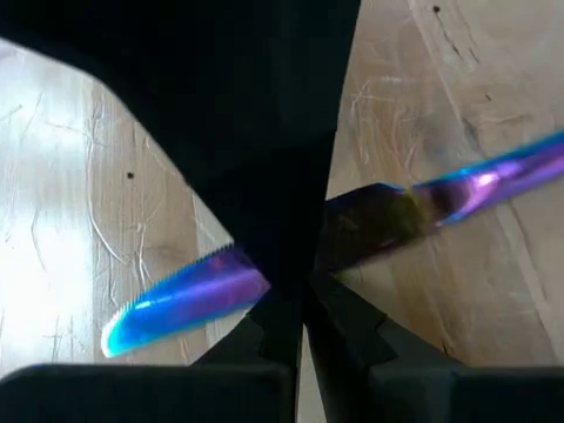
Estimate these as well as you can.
Give the depth of point (375,347) relative to the camera.
A) 37 millimeters B) 62 millimeters C) 22 millimeters D) 13 millimeters
Answer: B)
Is it the case that point (247,329) is closer to the camera than point (186,396)?
A) Yes B) No
Answer: B)
What is the depth value of point (56,394)?
A) 34 millimeters B) 16 millimeters
Answer: A)
what is distance of point (134,390) to the camera
A) 151 millimeters B) 72 millimeters C) 16 millimeters D) 34 millimeters
Answer: D)
I'd like the distance from the camera to point (338,286).
A) 194 millimeters B) 89 millimeters
Answer: B)
